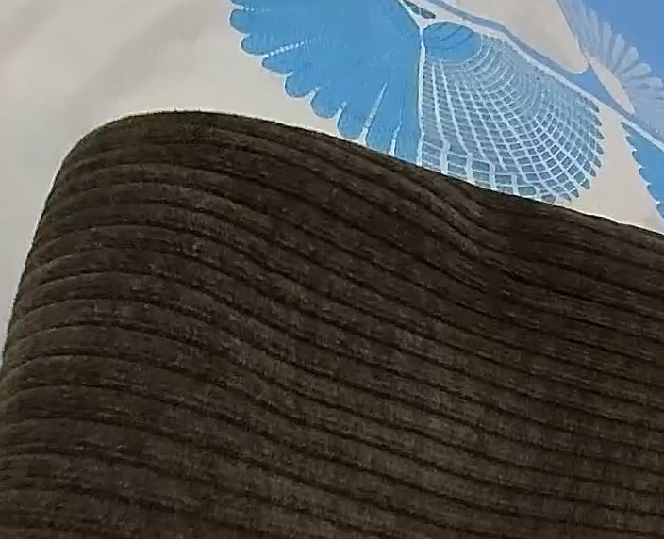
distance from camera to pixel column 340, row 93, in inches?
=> Pixel column 340, row 93 sits about 12.4in away.
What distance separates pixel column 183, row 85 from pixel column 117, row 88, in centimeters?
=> About 2.8cm apart.
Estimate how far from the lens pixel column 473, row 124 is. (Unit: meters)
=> The depth is 0.356m.
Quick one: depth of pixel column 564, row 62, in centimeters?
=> Looks like 46.1cm.
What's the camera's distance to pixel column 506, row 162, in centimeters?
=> Roughly 35.3cm from the viewpoint.
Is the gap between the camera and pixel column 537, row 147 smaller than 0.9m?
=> yes
